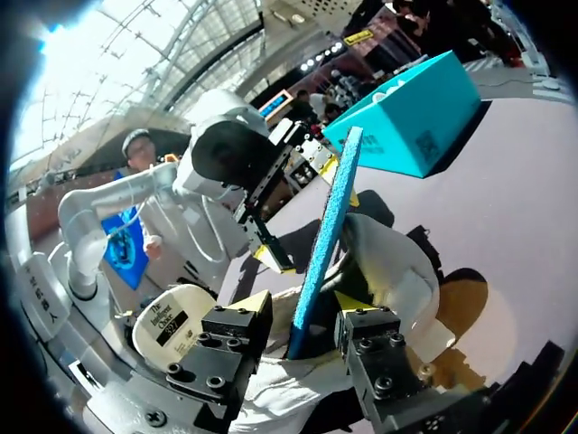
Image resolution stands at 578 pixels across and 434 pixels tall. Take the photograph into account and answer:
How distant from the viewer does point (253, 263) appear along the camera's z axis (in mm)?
592

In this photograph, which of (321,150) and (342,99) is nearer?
(321,150)

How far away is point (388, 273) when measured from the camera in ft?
0.309

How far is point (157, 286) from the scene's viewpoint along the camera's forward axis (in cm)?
211.6

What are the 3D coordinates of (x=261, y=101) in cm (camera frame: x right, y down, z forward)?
(-145.2, -433.5, 575.3)

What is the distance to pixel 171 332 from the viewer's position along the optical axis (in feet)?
0.324

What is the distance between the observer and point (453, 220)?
0.549 ft

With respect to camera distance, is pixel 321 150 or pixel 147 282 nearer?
pixel 321 150

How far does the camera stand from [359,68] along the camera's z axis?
396.0 cm

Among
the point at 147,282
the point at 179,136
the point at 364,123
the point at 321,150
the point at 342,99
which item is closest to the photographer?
the point at 321,150

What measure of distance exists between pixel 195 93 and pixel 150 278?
212.39 inches

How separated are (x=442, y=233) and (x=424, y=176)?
0.423 feet

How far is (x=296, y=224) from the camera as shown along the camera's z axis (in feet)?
1.825

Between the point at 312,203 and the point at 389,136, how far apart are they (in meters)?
0.350

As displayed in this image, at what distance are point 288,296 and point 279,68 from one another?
7.098m

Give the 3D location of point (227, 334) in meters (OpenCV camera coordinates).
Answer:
(-0.032, 0.049, 0.068)

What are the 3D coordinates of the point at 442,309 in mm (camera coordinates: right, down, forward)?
(121, 75, 118)

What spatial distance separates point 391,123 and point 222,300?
2.113 feet

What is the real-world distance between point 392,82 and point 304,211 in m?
0.514

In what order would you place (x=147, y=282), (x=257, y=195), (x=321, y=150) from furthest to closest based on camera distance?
(x=147, y=282) > (x=257, y=195) > (x=321, y=150)

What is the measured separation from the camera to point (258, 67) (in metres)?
4.555

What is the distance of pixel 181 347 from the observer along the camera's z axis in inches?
3.89

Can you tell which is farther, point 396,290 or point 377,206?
point 377,206
